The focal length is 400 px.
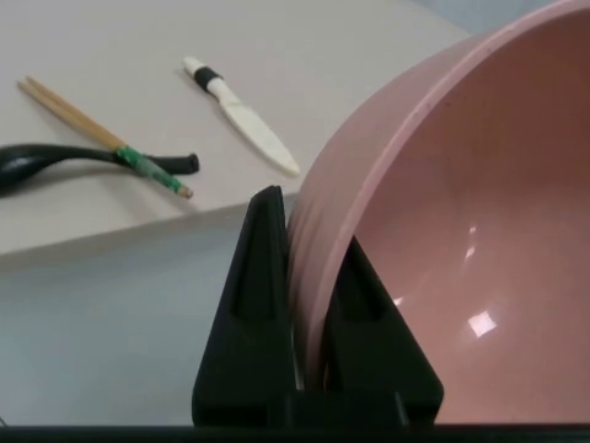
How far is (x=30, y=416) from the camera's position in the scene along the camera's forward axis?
409 millimetres

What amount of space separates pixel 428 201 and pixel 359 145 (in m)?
0.075

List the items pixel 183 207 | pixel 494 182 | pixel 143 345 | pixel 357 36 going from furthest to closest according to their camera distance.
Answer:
pixel 357 36, pixel 143 345, pixel 183 207, pixel 494 182

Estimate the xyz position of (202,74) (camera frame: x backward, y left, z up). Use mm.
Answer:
(-416, 97, 154)

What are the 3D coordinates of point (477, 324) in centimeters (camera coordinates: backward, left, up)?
(-16.3, -7.2, -4.0)

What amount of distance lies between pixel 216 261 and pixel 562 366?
0.929 feet

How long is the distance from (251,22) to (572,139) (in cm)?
56.9

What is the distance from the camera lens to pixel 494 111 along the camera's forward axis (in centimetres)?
13.2

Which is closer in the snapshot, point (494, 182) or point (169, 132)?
point (494, 182)

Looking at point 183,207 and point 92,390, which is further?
point 92,390

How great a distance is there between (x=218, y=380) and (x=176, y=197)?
0.814 feet

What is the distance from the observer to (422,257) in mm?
159

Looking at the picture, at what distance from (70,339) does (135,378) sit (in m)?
0.142

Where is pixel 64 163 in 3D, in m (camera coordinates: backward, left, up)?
(-0.294, 0.176, 0.045)

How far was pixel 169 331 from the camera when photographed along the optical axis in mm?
428

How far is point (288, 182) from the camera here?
1.129ft

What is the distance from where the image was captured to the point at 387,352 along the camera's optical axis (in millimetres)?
71

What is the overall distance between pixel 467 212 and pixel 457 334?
0.157 ft

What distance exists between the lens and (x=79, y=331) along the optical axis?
348mm

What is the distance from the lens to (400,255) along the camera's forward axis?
15.5cm

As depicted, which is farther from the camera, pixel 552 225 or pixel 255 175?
pixel 255 175

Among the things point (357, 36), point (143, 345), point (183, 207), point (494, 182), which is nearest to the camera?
point (494, 182)

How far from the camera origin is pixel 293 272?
87 mm
